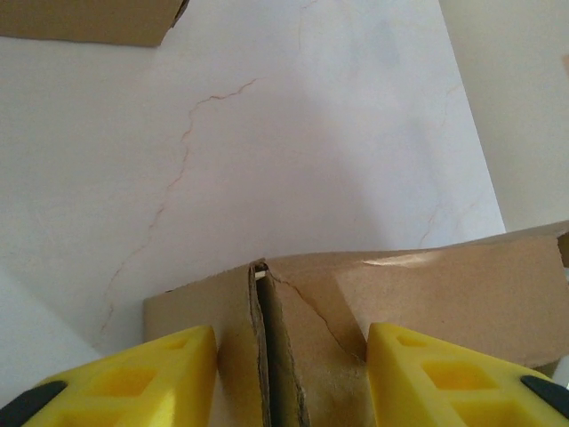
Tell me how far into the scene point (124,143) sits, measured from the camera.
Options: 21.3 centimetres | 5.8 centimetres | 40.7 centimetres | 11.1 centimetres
21.3 centimetres
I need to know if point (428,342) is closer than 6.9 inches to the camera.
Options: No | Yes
Yes
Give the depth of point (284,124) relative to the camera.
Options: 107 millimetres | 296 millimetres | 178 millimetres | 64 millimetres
296 millimetres
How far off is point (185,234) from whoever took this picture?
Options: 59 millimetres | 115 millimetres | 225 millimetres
225 millimetres
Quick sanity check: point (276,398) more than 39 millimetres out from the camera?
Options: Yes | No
Yes
